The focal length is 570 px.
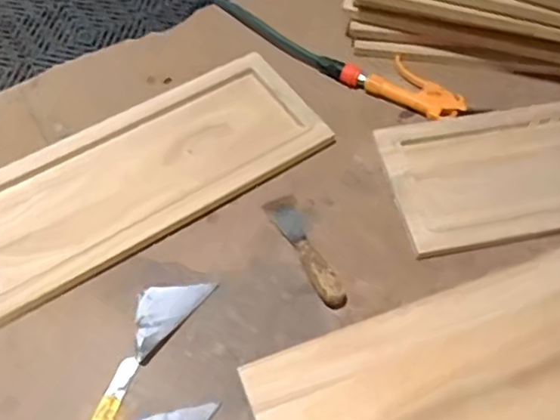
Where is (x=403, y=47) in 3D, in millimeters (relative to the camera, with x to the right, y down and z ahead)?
(171, -226, 802)

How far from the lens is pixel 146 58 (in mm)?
814

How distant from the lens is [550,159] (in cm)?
71.0

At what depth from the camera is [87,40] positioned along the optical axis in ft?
6.58

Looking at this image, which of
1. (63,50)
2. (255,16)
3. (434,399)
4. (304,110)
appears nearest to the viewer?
(434,399)

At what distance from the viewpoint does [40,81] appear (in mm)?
772

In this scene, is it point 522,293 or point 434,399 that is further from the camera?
point 522,293

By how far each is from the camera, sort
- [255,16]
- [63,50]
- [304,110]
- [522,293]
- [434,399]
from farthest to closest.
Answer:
[63,50]
[255,16]
[304,110]
[522,293]
[434,399]

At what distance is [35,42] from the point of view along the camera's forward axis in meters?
2.00

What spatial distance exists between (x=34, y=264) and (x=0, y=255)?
0.04 meters

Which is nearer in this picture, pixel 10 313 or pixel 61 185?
pixel 10 313

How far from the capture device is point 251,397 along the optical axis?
0.55 meters

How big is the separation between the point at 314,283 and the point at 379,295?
81 millimetres

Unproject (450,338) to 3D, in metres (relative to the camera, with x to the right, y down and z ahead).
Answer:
(0.176, 0.132, 0.597)

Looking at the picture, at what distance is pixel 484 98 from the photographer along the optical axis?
2.806ft

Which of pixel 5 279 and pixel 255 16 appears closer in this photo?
pixel 5 279

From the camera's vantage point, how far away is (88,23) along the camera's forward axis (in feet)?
6.70

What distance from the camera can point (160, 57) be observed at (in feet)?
2.69

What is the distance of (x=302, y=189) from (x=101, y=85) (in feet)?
1.05

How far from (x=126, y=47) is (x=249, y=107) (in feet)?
0.69

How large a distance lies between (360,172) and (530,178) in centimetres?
20.2

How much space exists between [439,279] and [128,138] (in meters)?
0.41

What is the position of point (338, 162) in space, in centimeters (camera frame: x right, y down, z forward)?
(7.4, -6.0, 72.7)
